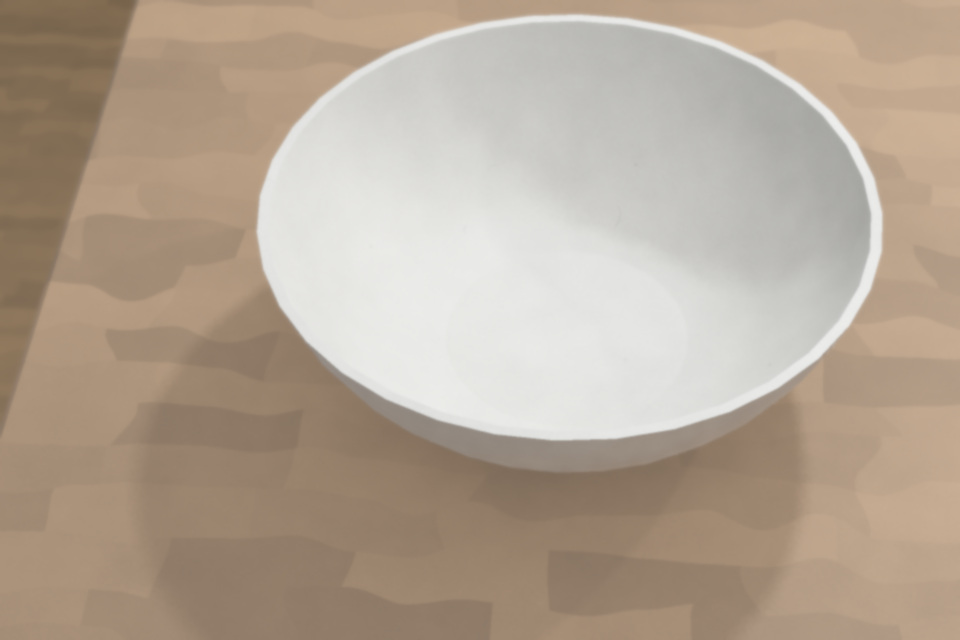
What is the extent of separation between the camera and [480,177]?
642 mm

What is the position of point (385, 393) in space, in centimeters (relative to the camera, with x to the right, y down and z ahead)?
(-2.5, 1.9, 52.4)

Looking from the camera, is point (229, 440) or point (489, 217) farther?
point (489, 217)

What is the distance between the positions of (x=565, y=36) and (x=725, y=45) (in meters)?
0.05

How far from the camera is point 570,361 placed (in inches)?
23.79

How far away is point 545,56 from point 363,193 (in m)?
0.07

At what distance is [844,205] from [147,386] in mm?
215

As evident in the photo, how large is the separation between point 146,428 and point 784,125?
213 millimetres

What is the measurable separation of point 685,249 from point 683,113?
43 millimetres

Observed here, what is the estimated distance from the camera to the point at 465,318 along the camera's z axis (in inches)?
24.33

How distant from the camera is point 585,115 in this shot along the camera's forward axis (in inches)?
25.33

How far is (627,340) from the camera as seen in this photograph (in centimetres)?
61.0

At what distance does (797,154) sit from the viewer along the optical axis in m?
0.61

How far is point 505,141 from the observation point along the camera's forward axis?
0.64m

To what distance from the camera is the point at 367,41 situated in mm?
722

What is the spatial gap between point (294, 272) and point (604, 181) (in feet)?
0.39

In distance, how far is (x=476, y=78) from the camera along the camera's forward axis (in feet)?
2.09

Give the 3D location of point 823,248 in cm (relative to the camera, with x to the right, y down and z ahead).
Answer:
(10.1, -2.1, 59.2)

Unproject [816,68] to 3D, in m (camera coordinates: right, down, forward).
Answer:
(0.118, -0.089, 0.705)

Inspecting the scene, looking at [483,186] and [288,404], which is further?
[483,186]

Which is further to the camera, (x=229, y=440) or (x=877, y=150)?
(x=877, y=150)
